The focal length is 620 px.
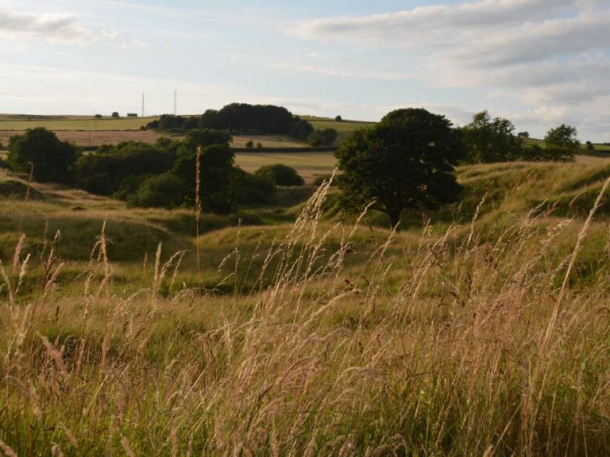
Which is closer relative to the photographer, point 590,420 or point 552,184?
point 590,420

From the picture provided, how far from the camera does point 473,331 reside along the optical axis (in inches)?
141

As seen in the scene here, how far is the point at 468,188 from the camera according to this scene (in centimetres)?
4211

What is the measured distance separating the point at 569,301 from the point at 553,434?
2.16 metres

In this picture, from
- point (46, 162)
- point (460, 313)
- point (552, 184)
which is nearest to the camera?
point (460, 313)

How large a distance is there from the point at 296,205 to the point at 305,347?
58198mm

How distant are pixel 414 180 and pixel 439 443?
121 feet

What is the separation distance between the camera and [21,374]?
2.15 m

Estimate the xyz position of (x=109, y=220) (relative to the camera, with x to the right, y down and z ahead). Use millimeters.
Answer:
(-10660, -412, 33322)

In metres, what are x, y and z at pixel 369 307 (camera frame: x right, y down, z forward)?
(0.43, 0.53, 4.17)

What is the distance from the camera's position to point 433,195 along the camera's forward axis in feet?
128

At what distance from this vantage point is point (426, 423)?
123 inches

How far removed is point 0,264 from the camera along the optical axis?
2.19 m

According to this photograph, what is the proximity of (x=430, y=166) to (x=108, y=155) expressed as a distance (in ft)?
156

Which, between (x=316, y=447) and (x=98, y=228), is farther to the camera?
(x=98, y=228)

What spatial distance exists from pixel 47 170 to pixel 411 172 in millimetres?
48938

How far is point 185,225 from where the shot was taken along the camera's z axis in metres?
39.2

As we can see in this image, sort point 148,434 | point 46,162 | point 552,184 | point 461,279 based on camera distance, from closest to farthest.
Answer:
point 148,434
point 461,279
point 552,184
point 46,162

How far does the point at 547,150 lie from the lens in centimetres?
7345

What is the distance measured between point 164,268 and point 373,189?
115 ft

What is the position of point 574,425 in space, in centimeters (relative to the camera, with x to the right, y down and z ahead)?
(136, 100, 321)

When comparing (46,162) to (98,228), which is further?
(46,162)

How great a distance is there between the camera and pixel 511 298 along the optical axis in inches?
143
